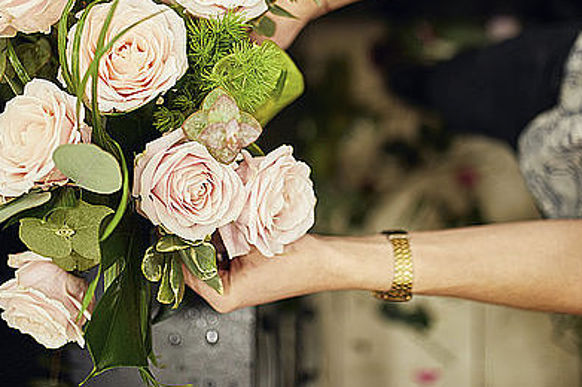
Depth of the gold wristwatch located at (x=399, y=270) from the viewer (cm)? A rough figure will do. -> Roughly 80 centimeters
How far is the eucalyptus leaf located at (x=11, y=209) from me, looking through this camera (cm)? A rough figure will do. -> Roughly 66 centimeters
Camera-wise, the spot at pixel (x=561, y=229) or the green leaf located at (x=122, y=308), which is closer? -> The green leaf located at (x=122, y=308)
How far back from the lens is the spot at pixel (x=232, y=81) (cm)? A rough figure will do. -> Roughly 69 centimeters
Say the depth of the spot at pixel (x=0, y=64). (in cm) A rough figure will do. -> Roughly 69 centimeters
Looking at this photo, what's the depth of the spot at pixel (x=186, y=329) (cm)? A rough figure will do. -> Roughly 84 centimeters
